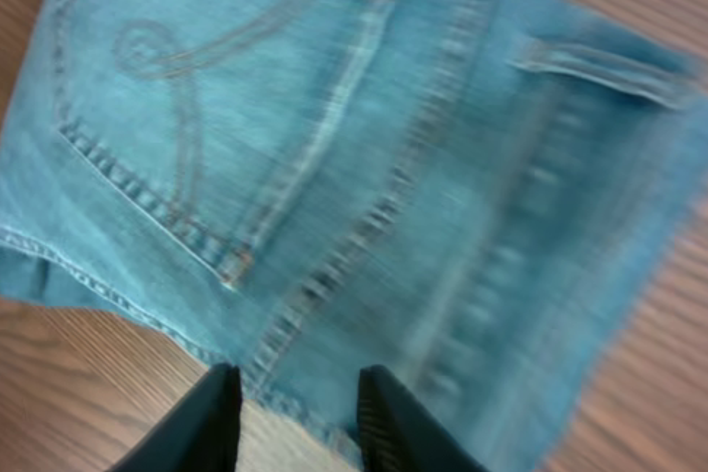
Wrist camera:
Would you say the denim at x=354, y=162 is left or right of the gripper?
Right
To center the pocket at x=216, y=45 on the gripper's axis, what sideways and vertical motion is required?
Left 1.4 in, up 2.1 in
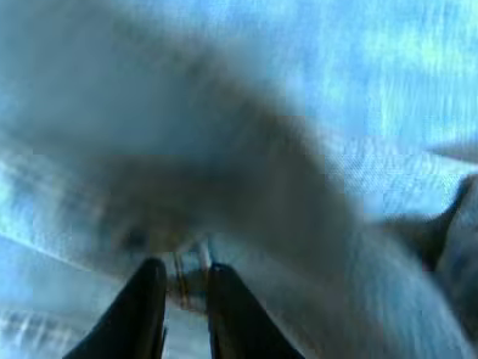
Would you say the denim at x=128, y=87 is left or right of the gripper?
Left
